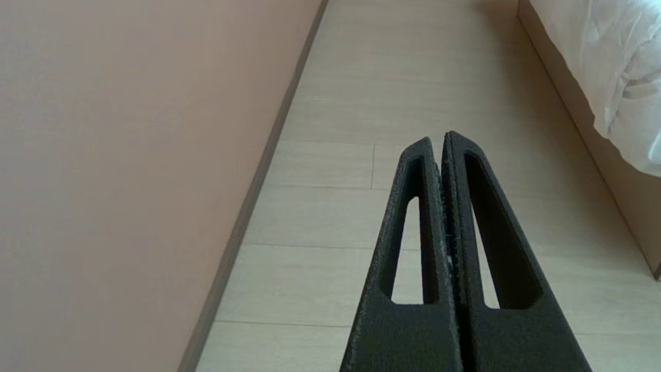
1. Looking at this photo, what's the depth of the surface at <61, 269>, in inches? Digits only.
20.3
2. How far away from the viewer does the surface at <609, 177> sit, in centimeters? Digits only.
115.1
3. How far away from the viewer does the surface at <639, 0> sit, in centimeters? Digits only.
72.1
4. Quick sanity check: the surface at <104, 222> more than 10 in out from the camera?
yes
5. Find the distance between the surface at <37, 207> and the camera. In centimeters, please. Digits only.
47.4
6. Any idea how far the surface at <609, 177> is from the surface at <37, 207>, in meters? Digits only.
1.158
